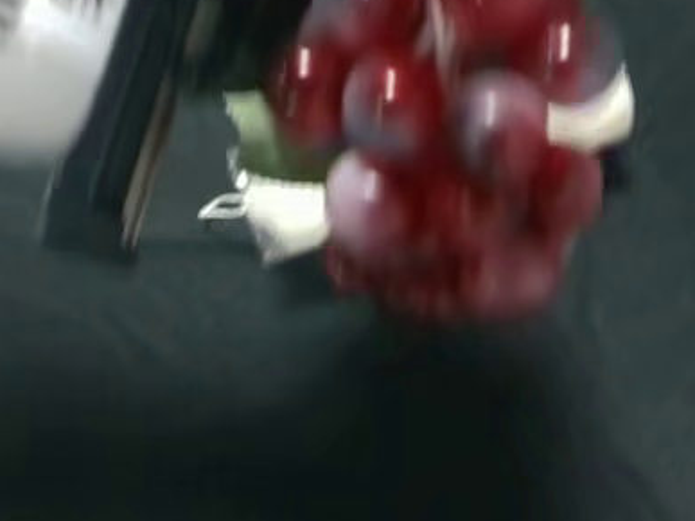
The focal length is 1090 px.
Prompt: Which lies at the greater depth: the point at (539, 324) or the point at (35, 0)?
Response: The point at (539, 324)

Prompt: Work out which of the point at (494, 193) and the point at (69, 466) is closer to the camera.
Response: The point at (494, 193)

Prompt: How far into the scene is the point at (532, 8), counting from the camera?
Response: Approx. 18.4 centimetres

